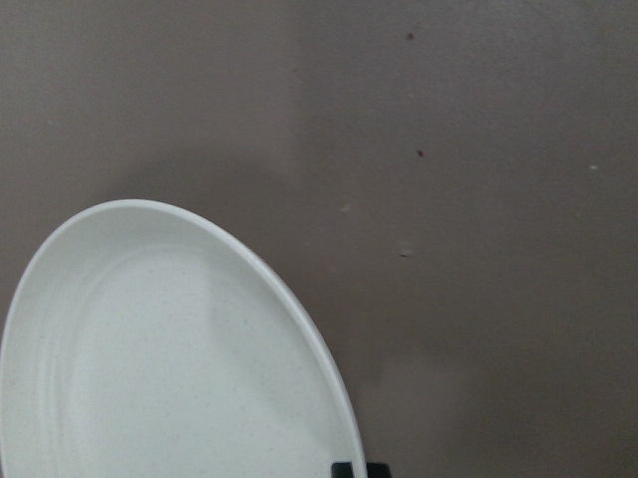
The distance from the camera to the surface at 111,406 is 23.4cm.
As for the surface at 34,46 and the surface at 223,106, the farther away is the surface at 34,46.
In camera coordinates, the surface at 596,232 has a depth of 18.3cm.
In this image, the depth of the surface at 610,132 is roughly 18.0cm.
